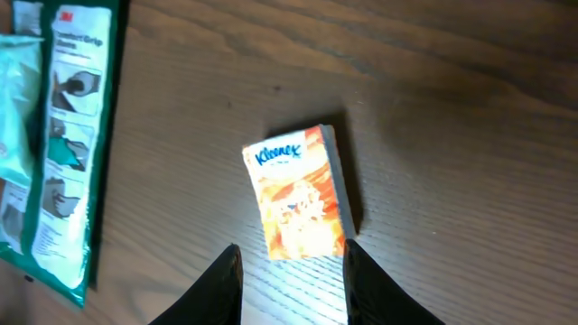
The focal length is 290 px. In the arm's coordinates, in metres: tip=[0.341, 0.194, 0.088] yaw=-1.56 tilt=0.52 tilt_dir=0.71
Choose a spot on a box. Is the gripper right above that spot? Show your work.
Box: at (298, 193)
Spot straight below the gripper: (330, 220)
Offset right in the image: about -0.019 m
Offset up in the image: about 0.014 m
Image right, in the arm's axes = (cos(yaw), sin(yaw)) = (cos(-1.56), sin(-1.56)) = (0.011, -1.000)
Image up, in the arm's axes = (-sin(yaw), cos(yaw)) = (1.000, 0.011)
Move = offset right * image right + offset up * image up = -0.019 * (0.011, -1.000) + 0.014 * (1.000, 0.011) = (0.014, 0.019) m
Goal = tip + move = (0.341, 0.194) + (0.014, 0.019) = (0.355, 0.213) m
Length of the move = sqrt(0.014^2 + 0.019^2) = 0.024 m
Lined up (within 0.02 m)? 0.024 >= 0.02, so no
